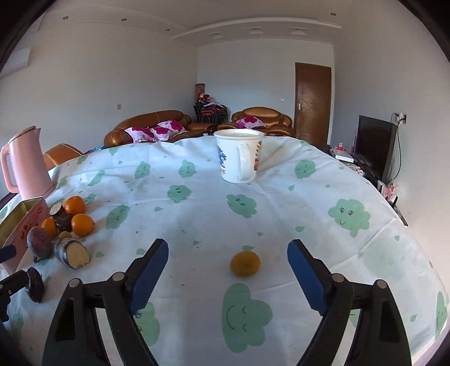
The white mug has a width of 8.0 cm.
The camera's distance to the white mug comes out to 31.1 cm.
